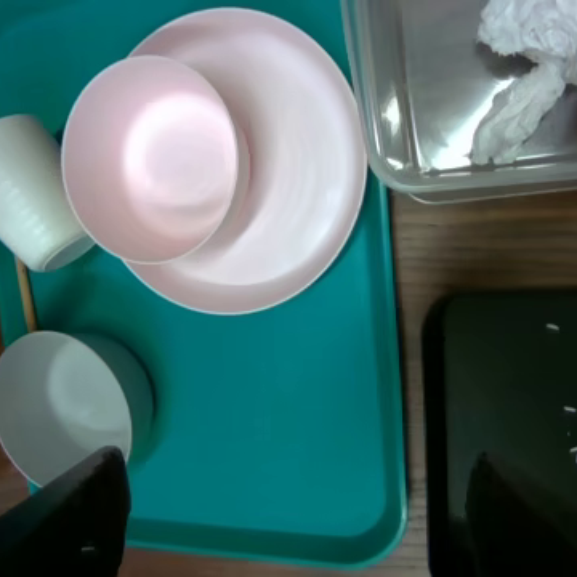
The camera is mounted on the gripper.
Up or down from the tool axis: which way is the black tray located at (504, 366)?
down
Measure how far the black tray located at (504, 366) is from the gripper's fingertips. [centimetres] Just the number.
24.9
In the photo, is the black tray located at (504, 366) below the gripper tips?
no
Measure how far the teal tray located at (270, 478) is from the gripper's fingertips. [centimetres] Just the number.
29.2
